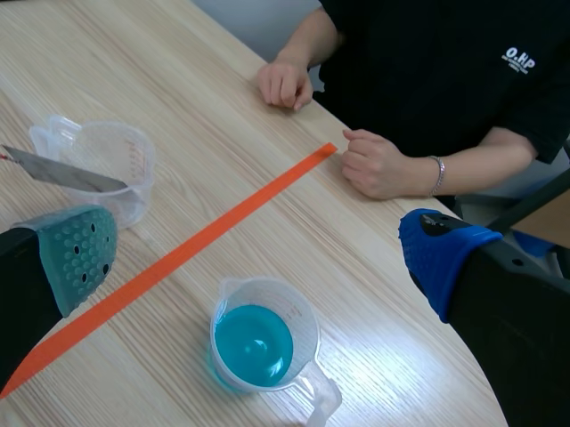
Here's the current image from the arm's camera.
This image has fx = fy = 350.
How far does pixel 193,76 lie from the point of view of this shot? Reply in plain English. Estimated at 566 millimetres.
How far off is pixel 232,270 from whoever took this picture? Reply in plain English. Looks like 399 millimetres.
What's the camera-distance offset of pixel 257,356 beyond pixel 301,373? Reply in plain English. Estimated 49 millimetres.
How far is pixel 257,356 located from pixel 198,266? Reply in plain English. Estimated: 119 millimetres.
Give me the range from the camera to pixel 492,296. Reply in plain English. Roughly 76 millimetres.
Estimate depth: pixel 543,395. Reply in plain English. I'd estimate 64 millimetres.
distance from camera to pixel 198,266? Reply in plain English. Close to 389 millimetres.
